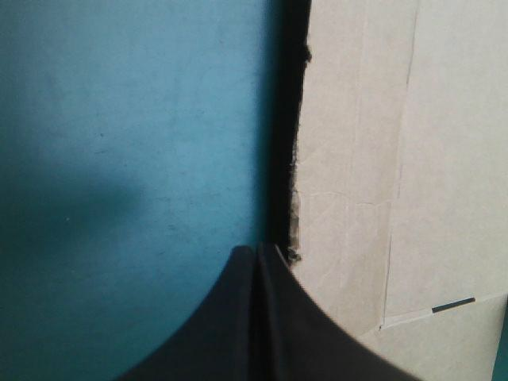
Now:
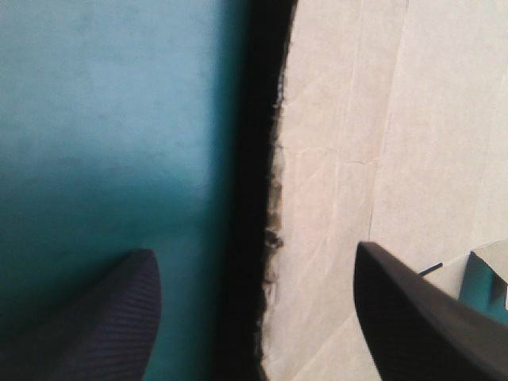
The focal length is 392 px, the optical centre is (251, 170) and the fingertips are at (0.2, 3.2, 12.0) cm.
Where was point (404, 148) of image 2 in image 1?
[419, 193]
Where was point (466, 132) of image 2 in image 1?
[489, 179]
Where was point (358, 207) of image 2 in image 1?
[370, 238]
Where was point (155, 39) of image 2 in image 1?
[214, 126]
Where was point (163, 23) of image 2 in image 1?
[218, 117]
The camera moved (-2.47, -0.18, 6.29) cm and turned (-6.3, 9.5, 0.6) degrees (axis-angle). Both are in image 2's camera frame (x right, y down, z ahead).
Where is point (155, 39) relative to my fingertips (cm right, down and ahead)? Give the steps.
Same point in image 1: (214, 126)
Lens distortion: small
With the camera's turn undone = (214, 126) rotated by (6.3, -9.5, -0.6) degrees = (145, 80)
Shift in y = 80 − 39 = 41 px
Pixels from centre = 80 − 170 = -90 px
Depth = (focal length × move down − pixels from centre × move ahead) ÷ shift = (392 × (-0.18) − (-90) × 6.29) ÷ 41 = (-70.56 − (-566.1)) ÷ 41 = 495.54 ÷ 41 = 12.1 cm
Right of the camera = (x − centre x) × depth ÷ focal length = (155 − 251) × 12.1 ÷ 392 = -3.0 cm
Down from the camera = (y − centre y) × depth ÷ focal length = (39 − 170) × 12.1 ÷ 392 = -4.0 cm
Offset = (right, down, depth) − fingertips = (-3.0, -4.0, 12.1) − (0.2, 3.2, 12.0) = (-3.2, -7.2, 0.1) cm
If I closed now, would that point be between the fingertips? no
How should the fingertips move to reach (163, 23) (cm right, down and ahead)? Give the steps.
Same point in image 1: (218, 117)
Lens distortion: small
With the camera's turn undone = (218, 117) rotated by (6.3, -9.5, -0.6) degrees = (149, 71)
Shift in y = 71 − 23 = 48 px
Pixels from centre = 71 − 170 = -99 px
Depth = (focal length × move down − pixels from centre × move ahead) ÷ shift = (392 × (-0.18) − (-99) × 6.29) ÷ 48 = (-70.56 − (-622.71)) ÷ 48 = 552.15 ÷ 48 = 11.5 cm
Right of the camera = (x − centre x) × depth ÷ focal length = (163 − 251) × 11.5 ÷ 392 = -2.6 cm
Down from the camera = (y − centre y) × depth ÷ focal length = (23 − 170) × 11.5 ÷ 392 = -4.3 cm
Offset = (right, down, depth) − fingertips = (-2.6, -4.3, 11.5) − (0.2, 3.2, 12.0) = (-2.8, -7.5, -0.5) cm
If I closed now, would that point be between the fingertips? no
